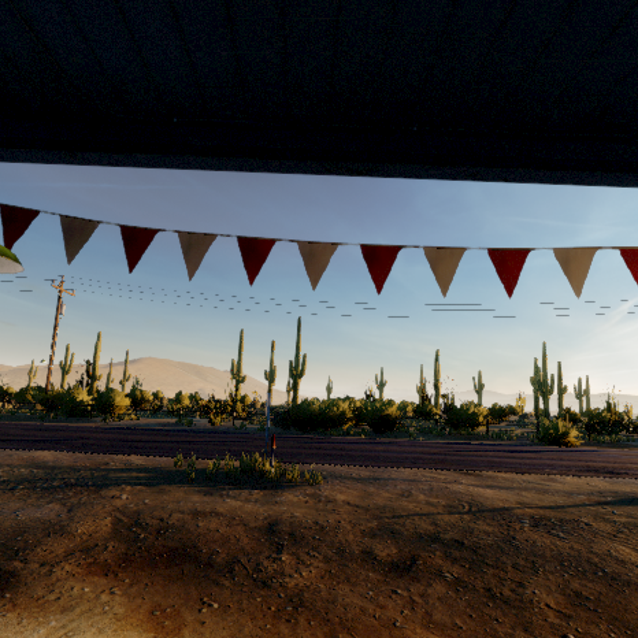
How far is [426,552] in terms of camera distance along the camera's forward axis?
5577 mm

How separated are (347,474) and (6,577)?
7151 millimetres

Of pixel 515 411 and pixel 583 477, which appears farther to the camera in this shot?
pixel 515 411

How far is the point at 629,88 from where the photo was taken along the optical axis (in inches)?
129

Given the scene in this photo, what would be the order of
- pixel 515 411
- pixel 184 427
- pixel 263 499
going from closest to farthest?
pixel 263 499 < pixel 184 427 < pixel 515 411

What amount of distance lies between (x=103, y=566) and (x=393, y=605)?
3.05 m

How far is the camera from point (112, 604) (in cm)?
371

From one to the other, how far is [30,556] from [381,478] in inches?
277

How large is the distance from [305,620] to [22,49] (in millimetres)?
5004

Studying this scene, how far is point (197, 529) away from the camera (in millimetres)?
5796

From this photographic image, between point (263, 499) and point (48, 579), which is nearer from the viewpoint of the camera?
point (48, 579)

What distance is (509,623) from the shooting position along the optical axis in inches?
160

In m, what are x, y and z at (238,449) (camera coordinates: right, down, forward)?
(-2.49, 4.04, 13.11)

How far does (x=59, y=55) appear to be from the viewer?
9.92 feet

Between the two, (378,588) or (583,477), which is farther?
(583,477)

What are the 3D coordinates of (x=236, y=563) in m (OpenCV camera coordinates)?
(-0.95, 2.76, 4.77)

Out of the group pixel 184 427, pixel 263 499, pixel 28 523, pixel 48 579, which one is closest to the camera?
pixel 48 579

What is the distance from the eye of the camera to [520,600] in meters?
4.50

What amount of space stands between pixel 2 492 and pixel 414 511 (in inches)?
277

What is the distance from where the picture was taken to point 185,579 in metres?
4.33

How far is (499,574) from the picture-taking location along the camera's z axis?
509 centimetres

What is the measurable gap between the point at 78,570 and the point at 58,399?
24.2 meters

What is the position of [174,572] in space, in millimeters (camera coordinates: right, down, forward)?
(-1548, 2712, 4471)
